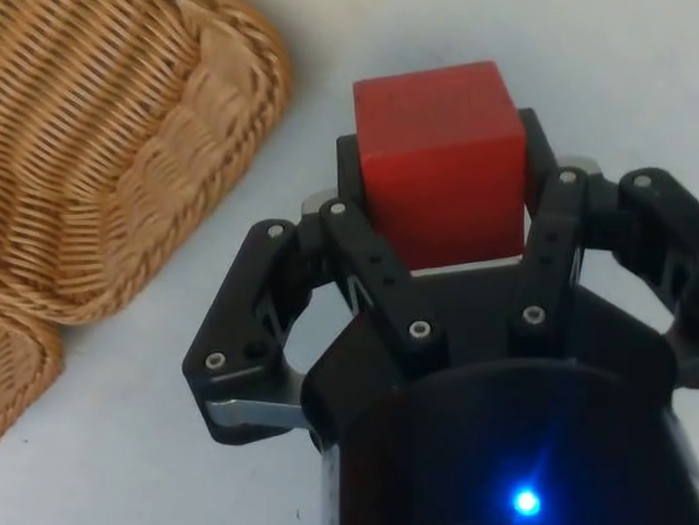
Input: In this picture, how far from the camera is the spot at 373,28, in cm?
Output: approx. 34.9 centimeters
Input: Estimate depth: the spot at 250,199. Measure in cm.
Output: approx. 41.3 centimeters
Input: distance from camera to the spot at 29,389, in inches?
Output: approx. 16.5 inches
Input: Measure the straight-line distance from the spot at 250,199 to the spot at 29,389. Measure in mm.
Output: approx. 160 millimeters
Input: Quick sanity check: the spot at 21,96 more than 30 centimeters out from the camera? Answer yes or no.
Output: yes
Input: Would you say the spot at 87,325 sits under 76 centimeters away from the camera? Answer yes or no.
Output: yes
